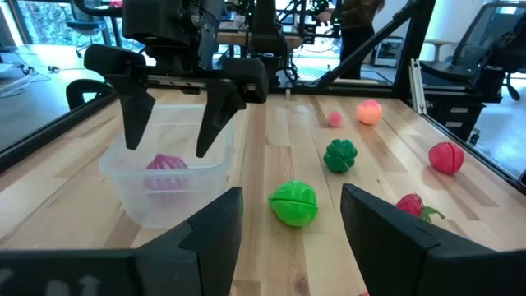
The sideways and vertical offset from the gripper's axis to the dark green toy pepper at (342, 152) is 0.099 m to the right and 0.077 m down.
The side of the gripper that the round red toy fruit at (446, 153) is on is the right.
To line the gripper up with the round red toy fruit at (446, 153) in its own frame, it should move 0.264 m to the right and 0.085 m down.
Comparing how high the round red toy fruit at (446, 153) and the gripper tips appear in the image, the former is higher.
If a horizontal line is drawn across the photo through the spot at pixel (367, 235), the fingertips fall above it.
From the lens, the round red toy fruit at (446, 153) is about 0.401 m away.
